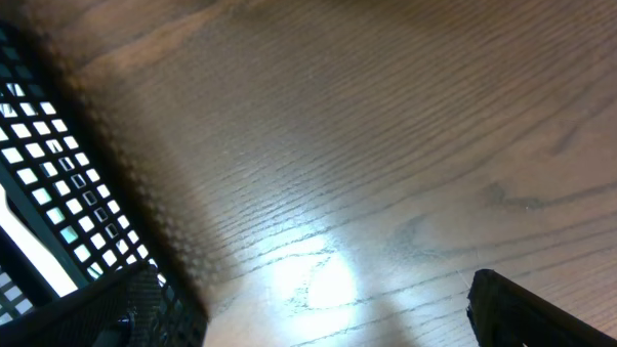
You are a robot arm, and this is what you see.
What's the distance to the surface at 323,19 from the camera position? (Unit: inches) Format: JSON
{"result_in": 8}
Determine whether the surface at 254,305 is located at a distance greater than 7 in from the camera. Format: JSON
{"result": true}
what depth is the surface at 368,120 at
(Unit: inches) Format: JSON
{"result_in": 9}
